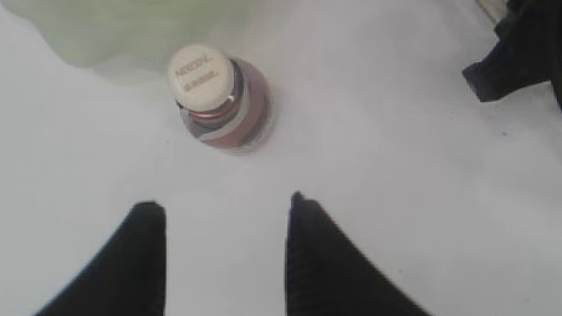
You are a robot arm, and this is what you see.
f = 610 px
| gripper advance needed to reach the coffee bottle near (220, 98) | 17 cm. |
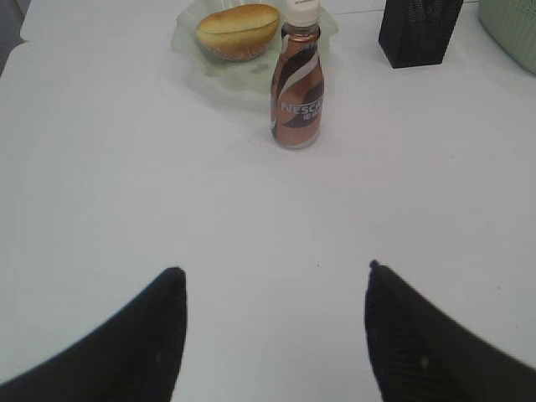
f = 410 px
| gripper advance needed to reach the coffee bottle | 33 cm. |
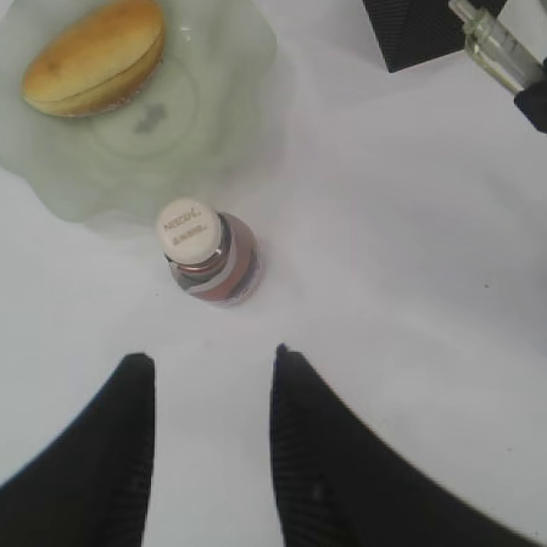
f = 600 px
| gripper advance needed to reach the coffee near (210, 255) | 17 cm. |
